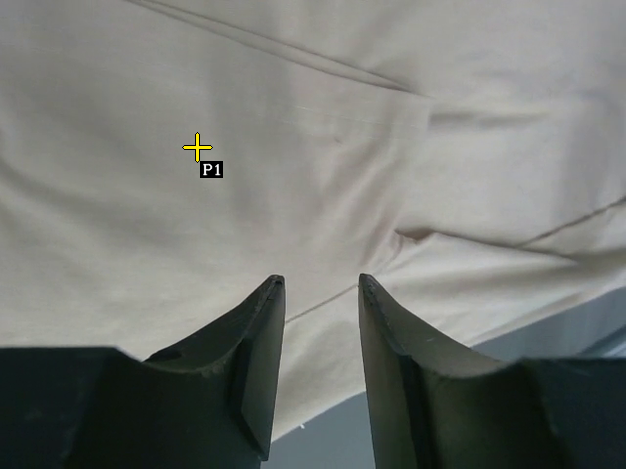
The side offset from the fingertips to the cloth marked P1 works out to 5.0 centimeters left.
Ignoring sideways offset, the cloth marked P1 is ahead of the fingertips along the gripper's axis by 4.4 centimeters.
